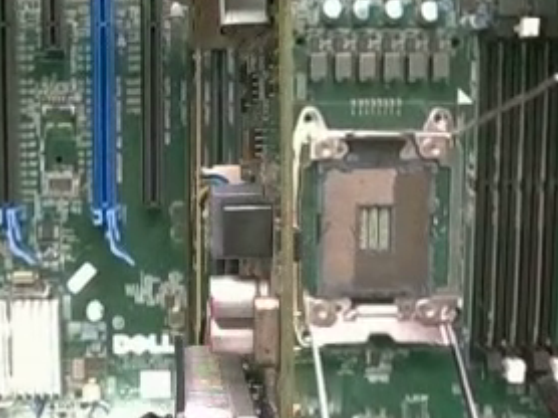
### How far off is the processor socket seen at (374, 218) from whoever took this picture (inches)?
Roughly 13.8 in.

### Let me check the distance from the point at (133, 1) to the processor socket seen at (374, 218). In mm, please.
139 mm or so.

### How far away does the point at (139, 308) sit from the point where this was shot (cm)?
Maybe 33.9 cm.

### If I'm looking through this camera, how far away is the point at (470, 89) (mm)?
Roughly 353 mm from the viewpoint.

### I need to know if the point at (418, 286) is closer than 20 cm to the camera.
No

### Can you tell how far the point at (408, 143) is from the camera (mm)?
Close to 349 mm.

